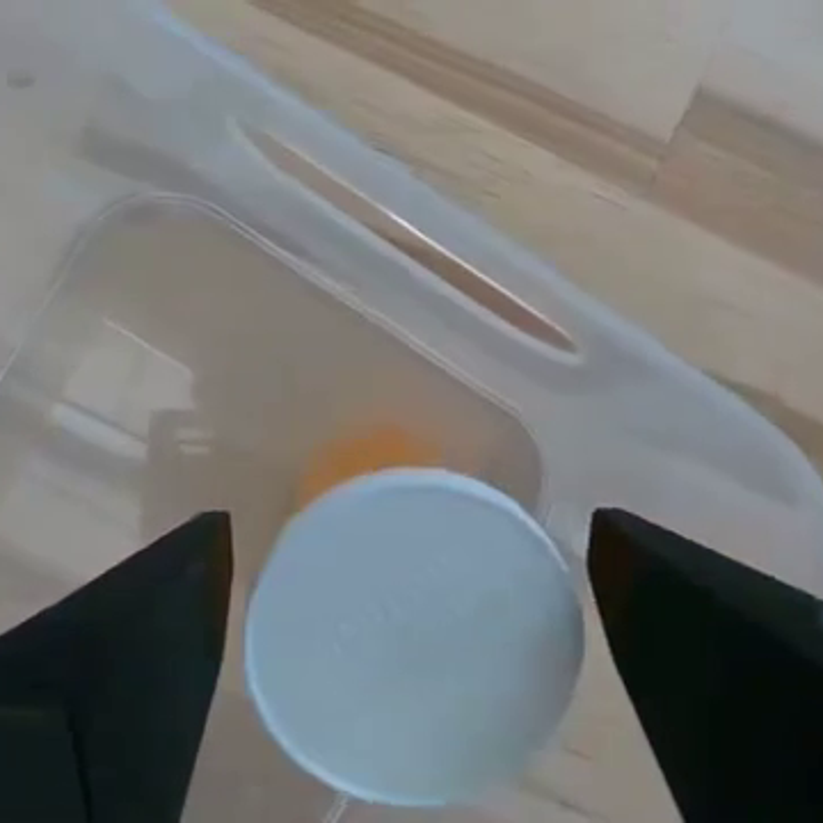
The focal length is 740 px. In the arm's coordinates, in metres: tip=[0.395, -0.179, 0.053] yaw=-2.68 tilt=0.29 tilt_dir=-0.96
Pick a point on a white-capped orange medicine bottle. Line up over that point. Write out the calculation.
White-capped orange medicine bottle: pixel (403, 629)
Going straight down, the gripper lands at: (425, 534)
Offset right in the image ≈ -0.003 m
Offset up in the image ≈ -0.010 m
Image right, in the arm's axes = (cos(yaw), sin(yaw)) = (cos(-2.68), sin(-2.68)) = (-0.895, -0.445)
Image up, in the arm's axes = (-sin(yaw), cos(yaw)) = (0.445, -0.895)
Move = offset right · image right + offset up · image up = -0.003 · (-0.895, -0.445) + (-0.010) · (0.445, -0.895) = (-0.002, 0.010) m
New position = tip + move = (0.395, -0.179) + (-0.002, 0.010) = (0.393, -0.169) m
Length of the move = √((-0.002)² + 0.010²) = 0.010 m
Lined up already (within 0.02 m)? 0.010 < 0.02, so yes
